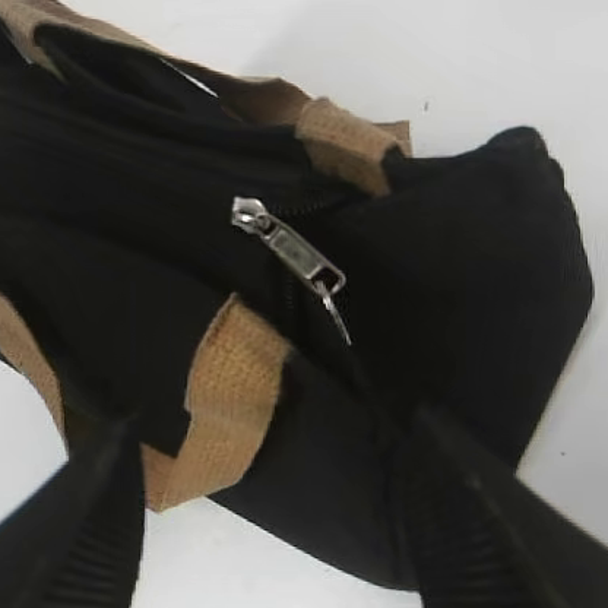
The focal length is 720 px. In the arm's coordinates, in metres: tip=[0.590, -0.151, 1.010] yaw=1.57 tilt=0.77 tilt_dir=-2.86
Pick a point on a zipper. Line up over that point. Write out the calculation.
Zipper: at (300, 256)
Where the gripper would land: (362, 508)
Offset right in the image ≈ -0.005 m
Offset up in the image ≈ 0.061 m
Image right, in the arm's axes = (cos(yaw), sin(yaw)) = (cos(1.57), sin(1.57)) = (0.001, 1.000)
Image up, in the arm's axes = (-sin(yaw), cos(yaw)) = (-1.000, 0.001)
Move = offset right · image right + offset up · image up = -0.005 · (0.001, 1.000) + 0.061 · (-1.000, 0.001) = (-0.061, -0.005) m
Target = tip + move = (0.590, -0.151) + (-0.061, -0.005) = (0.529, -0.156) m
Distance to move = √((-0.061)² + (-0.005)²) = 0.061 m
Lined up before the move (within 0.02 m)? 0.061 ≥ 0.02, so no
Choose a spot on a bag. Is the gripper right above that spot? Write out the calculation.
Bag: at (300, 322)
Where the gripper would land: (362, 508)
Offset right in the image ≈ -0.008 m
Offset up in the image ≈ 0.047 m
Image right, in the arm's axes = (cos(yaw), sin(yaw)) = (cos(1.57), sin(1.57)) = (0.001, 1.000)
Image up, in the arm's axes = (-sin(yaw), cos(yaw)) = (-1.000, 0.001)
Move = offset right · image right + offset up · image up = -0.008 · (0.001, 1.000) + 0.047 · (-1.000, 0.001) = (-0.047, -0.008) m
Target = tip + move = (0.590, -0.151) + (-0.047, -0.008) = (0.543, -0.159) m
Distance to move = √((-0.047)² + (-0.008)²) = 0.048 m
Lined up (within 0.02 m)? 0.048 ≥ 0.02, so no
